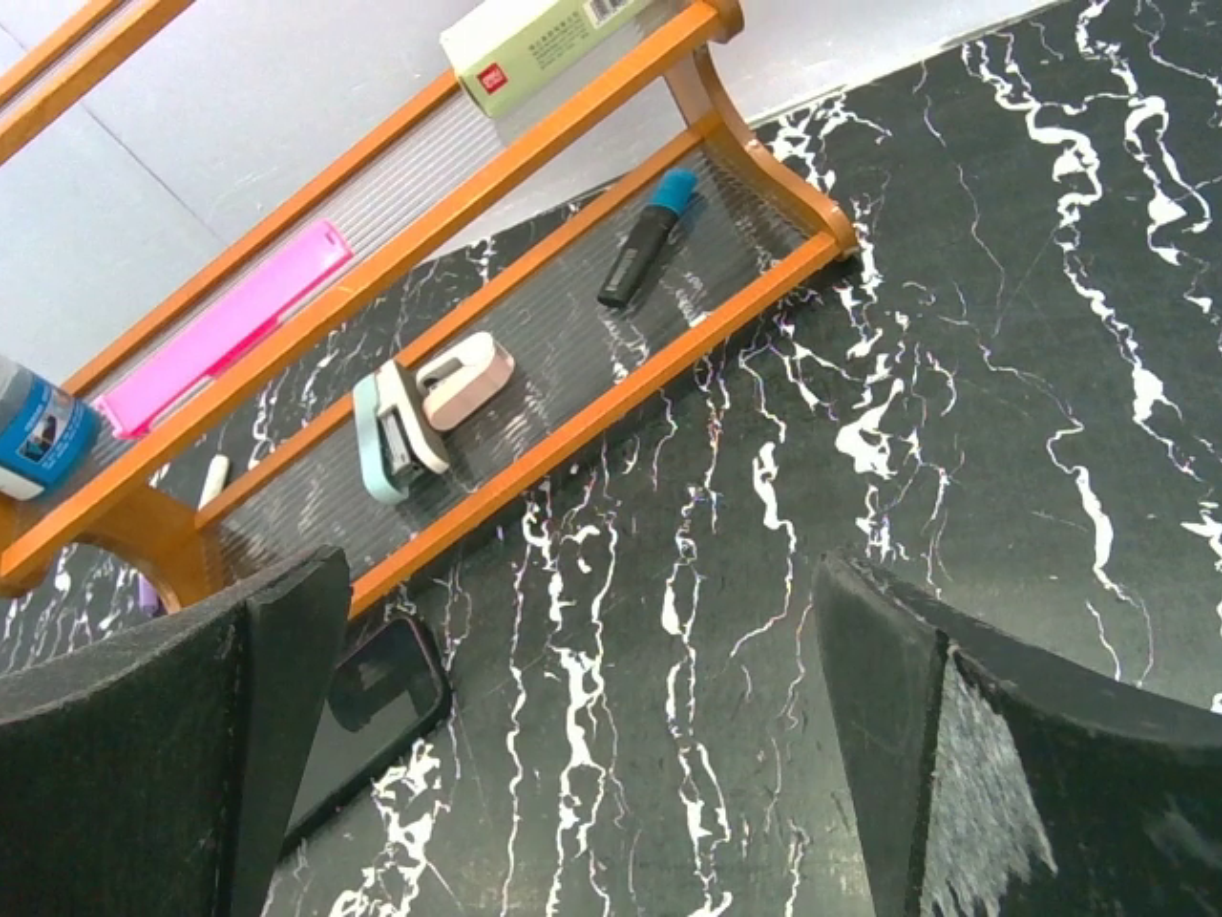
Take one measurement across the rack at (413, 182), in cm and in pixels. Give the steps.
Actual size ~ 22.6 cm
Edge pixels: (288, 201), (508, 501)
Apparent size = sqrt((508 - 288)**2 + (501 - 201)**2) = 372 px
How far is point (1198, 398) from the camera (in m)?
0.354
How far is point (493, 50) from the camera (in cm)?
42.0
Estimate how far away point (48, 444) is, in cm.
44.7
